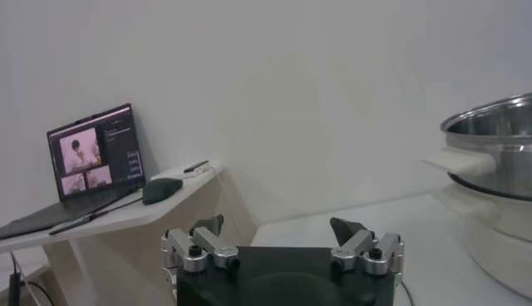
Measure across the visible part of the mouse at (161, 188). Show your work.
True span ≈ 8.6 cm
Edge pixels: (143, 195), (182, 182)
Span in pixels = √((182 - 143)² + (195 - 182)²) = 41 px
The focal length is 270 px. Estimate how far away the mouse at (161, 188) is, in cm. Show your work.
Distance from the camera = focal length × true span / span in pixels = 270 × 8.6 / 41 = 56.6 cm
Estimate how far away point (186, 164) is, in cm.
84.7
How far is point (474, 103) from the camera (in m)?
0.641
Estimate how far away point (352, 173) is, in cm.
73.6
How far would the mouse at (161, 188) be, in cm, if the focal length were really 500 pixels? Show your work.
Distance from the camera = focal length × true span / span in pixels = 500 × 8.6 / 41 = 104.9 cm
